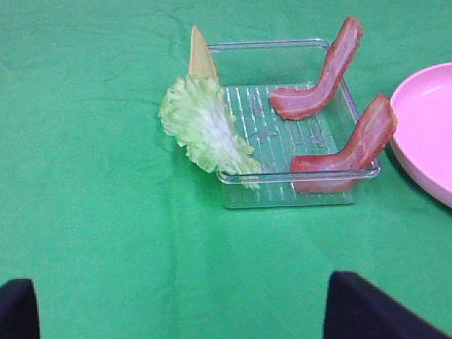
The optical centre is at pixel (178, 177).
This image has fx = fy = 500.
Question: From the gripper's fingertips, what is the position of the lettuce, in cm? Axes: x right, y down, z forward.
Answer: (1.5, -8.7, 31.6)

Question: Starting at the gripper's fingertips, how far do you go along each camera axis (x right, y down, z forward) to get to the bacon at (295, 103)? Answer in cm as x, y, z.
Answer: (12.3, -11.0, 41.0)

